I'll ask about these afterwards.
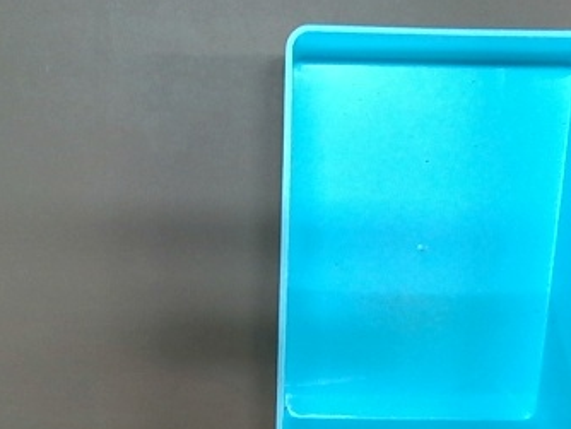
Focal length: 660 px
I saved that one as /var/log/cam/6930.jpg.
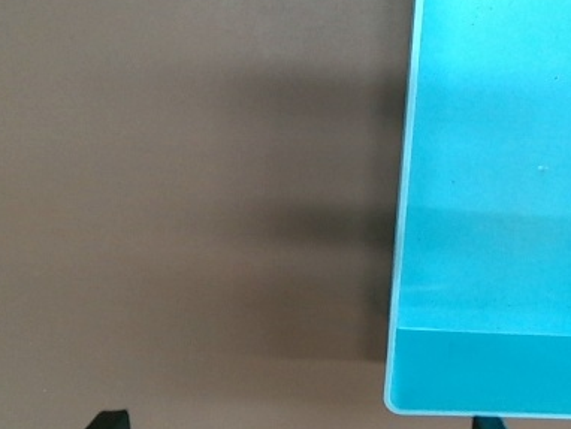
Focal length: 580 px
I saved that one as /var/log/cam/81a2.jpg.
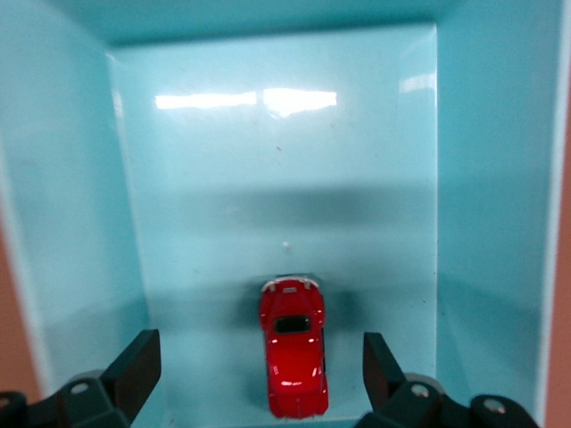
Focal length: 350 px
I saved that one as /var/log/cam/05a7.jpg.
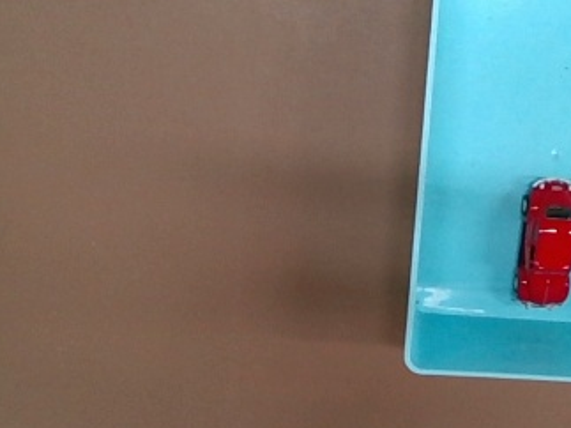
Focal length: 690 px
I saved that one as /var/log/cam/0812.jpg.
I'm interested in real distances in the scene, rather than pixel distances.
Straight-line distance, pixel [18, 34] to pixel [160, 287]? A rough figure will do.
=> 24 cm
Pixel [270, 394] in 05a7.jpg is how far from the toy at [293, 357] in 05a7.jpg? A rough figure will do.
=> 3 cm
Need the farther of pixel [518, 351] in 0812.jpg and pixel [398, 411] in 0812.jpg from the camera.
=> Pixel [398, 411] in 0812.jpg
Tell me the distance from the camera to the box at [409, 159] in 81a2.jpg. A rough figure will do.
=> 35 cm
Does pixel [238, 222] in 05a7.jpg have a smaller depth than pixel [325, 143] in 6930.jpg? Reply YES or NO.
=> YES
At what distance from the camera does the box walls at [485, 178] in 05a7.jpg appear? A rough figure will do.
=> 19 cm
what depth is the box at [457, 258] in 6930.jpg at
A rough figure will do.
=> 55 cm
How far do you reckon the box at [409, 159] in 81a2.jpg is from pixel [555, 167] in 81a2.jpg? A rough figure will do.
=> 16 cm
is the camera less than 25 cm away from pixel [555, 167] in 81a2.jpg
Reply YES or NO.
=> NO
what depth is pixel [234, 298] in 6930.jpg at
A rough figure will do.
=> 54 cm
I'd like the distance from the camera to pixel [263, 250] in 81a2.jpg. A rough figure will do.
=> 49 cm
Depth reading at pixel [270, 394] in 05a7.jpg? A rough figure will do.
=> 23 cm
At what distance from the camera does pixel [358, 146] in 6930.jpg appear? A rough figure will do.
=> 53 cm
